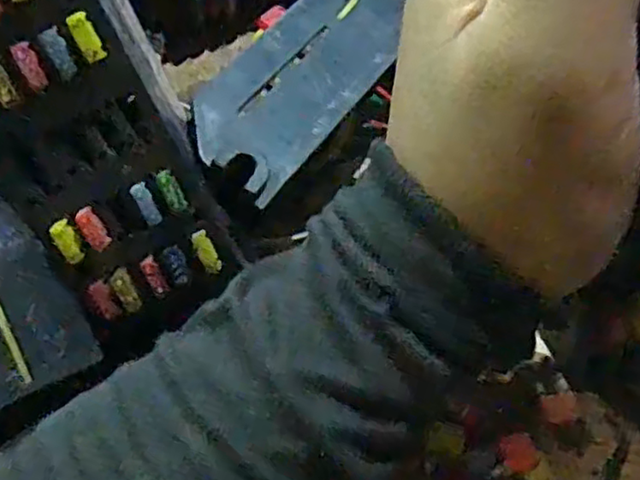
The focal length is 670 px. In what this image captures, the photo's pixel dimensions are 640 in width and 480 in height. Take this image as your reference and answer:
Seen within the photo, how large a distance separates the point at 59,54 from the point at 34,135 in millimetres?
21

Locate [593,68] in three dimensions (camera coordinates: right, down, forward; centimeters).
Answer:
(4.2, -2.6, 10.9)

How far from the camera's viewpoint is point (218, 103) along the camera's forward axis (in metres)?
0.20

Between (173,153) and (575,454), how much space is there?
15.4 cm

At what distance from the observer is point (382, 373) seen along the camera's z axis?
0.14m

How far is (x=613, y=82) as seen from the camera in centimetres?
11.0

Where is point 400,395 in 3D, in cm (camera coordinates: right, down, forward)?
(1.6, 3.3, 13.8)

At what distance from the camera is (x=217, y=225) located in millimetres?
182

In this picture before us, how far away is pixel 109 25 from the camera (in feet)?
0.53

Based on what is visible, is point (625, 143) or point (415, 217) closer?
point (625, 143)

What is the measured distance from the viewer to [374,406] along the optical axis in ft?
0.46

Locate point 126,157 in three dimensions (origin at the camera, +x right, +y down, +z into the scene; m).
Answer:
(-0.050, -0.021, 0.171)

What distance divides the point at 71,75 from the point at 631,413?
0.20 m

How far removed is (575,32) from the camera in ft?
0.35

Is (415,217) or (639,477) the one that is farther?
(639,477)

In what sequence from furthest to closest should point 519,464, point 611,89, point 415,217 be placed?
1. point 519,464
2. point 415,217
3. point 611,89

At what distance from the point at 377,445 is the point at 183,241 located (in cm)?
7.6

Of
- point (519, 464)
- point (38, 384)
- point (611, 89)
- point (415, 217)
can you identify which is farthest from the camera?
point (519, 464)

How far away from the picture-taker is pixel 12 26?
0.502 ft

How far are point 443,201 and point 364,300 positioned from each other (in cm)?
2.5

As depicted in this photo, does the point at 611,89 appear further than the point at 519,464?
No

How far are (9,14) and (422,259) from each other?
109 millimetres

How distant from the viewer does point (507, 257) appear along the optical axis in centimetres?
12.9
